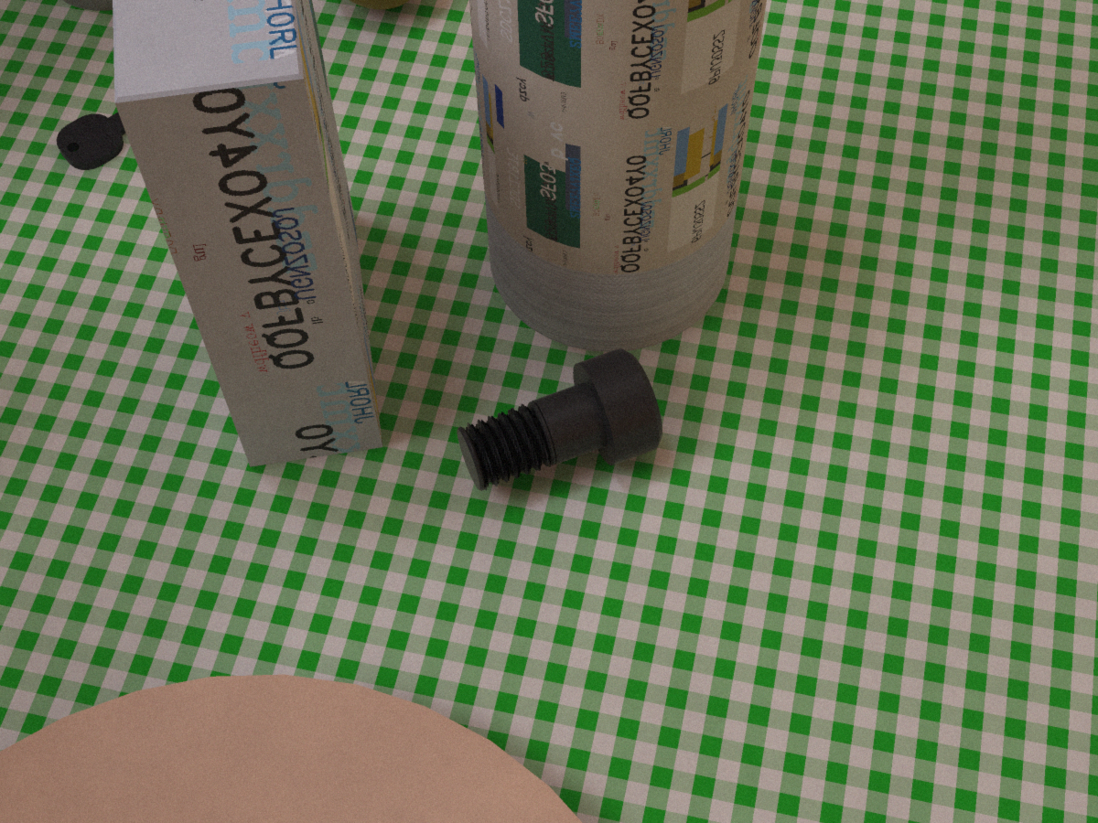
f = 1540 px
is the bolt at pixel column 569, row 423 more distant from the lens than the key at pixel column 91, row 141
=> No
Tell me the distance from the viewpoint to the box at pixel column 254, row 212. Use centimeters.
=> 35.3 cm
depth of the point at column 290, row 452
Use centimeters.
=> 44.6 cm
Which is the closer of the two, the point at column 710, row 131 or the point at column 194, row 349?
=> The point at column 710, row 131
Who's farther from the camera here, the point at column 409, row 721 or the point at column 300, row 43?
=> The point at column 409, row 721
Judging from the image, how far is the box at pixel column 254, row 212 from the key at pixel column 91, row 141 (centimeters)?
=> 18.4 cm
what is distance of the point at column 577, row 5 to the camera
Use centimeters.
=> 34.9 cm
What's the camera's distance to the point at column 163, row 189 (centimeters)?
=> 34.2 cm
